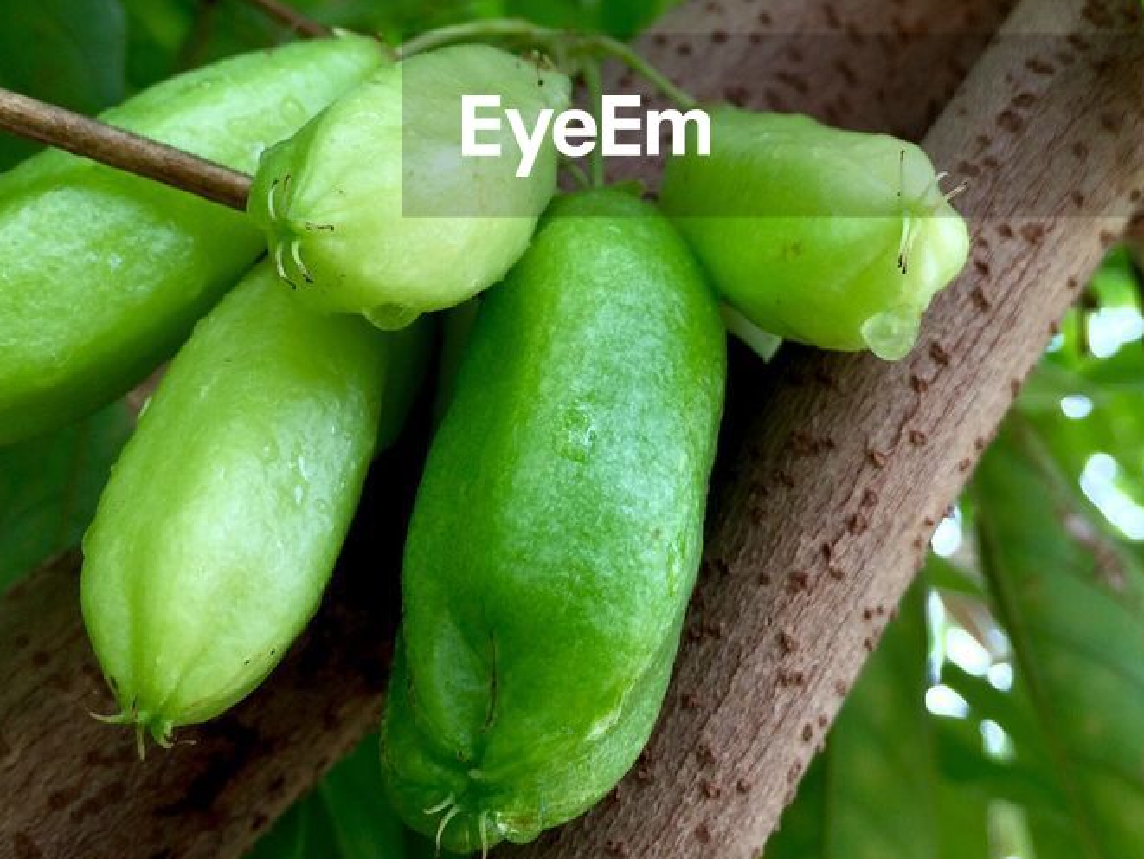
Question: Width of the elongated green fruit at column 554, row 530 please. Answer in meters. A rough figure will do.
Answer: 0.03 m.

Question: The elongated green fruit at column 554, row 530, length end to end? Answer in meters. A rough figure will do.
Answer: 0.07 m.

